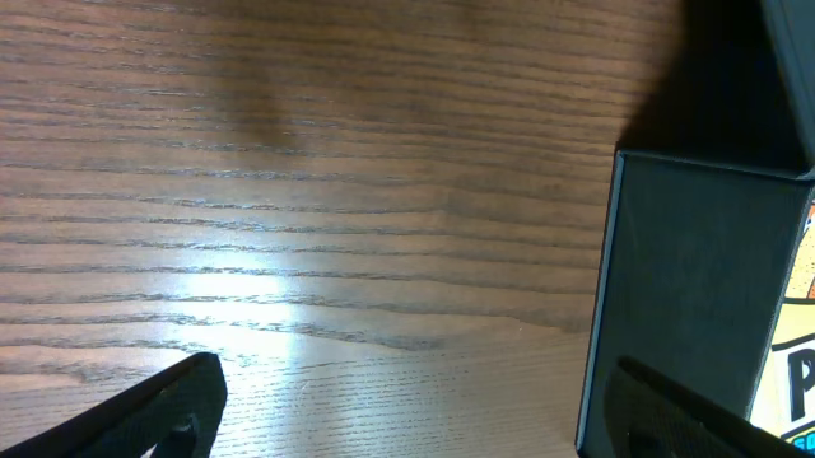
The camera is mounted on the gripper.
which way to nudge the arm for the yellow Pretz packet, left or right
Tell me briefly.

Confirmed: right.

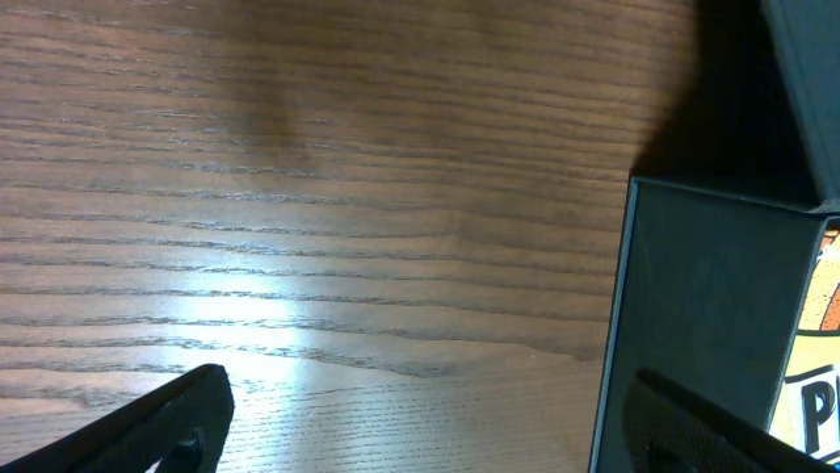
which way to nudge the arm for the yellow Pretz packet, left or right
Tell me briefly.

Confirmed: right.

